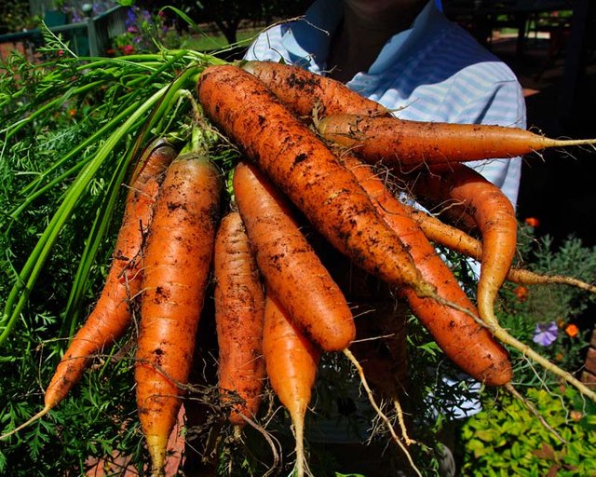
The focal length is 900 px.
1. Width across the carrot seen at (305, 173), please.
4.1 centimetres
2. Measure the width of the orange carrot seen at (174, 294) from the image.
4.0 centimetres
3. Estimate the actual length of the carrot seen at (305, 173).
20.9 centimetres
4. wondering how long the orange carrot seen at (174, 294) is
22.1 centimetres
